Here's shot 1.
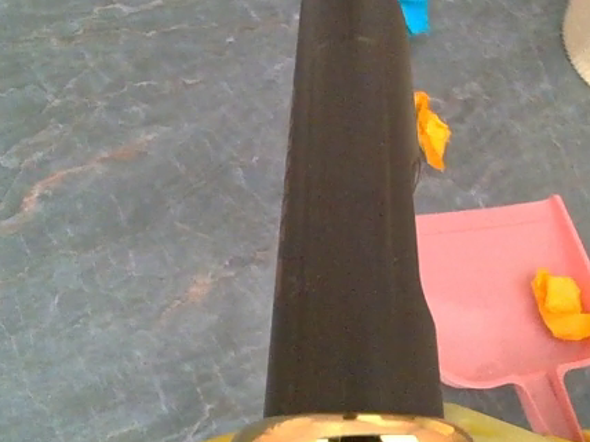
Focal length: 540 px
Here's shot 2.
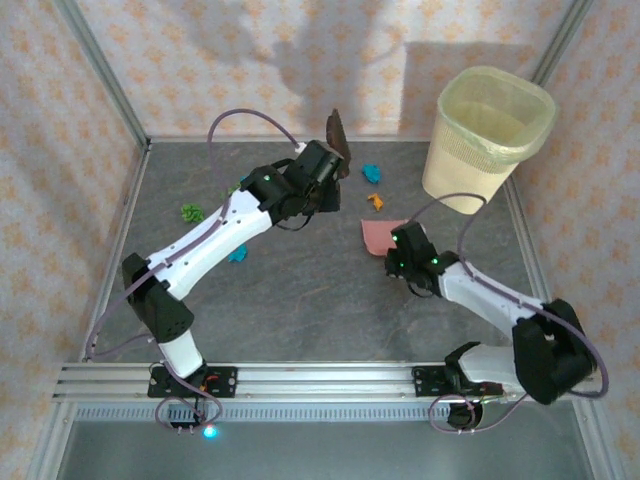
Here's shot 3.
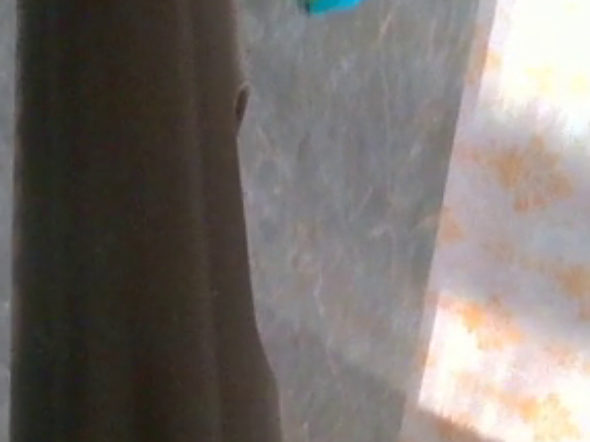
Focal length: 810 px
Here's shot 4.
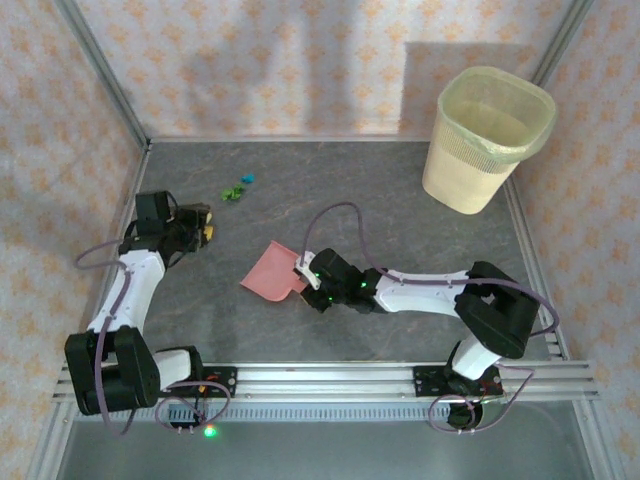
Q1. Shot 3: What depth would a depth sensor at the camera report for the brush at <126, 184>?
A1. Its depth is about 6.6 centimeters.

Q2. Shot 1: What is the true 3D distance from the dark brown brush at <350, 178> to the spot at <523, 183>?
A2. roughly 36.1 centimeters

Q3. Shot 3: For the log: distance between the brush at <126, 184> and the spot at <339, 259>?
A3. That's roughly 40.4 centimeters.

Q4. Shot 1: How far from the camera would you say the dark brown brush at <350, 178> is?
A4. I'd say 8.0 centimeters.

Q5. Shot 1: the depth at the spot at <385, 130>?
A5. Estimated at 8.5 centimeters.

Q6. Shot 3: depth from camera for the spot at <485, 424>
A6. 72.3 centimeters or so.

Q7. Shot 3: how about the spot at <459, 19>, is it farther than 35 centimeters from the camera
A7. Yep.

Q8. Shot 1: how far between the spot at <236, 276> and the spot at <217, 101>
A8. It comes to 12.1 centimeters.

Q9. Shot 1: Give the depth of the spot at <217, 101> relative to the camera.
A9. That's 37.7 centimeters.

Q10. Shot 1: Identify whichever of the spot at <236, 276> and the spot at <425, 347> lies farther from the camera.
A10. Farther: the spot at <236, 276>

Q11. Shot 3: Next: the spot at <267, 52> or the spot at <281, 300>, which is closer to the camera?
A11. Closer: the spot at <267, 52>

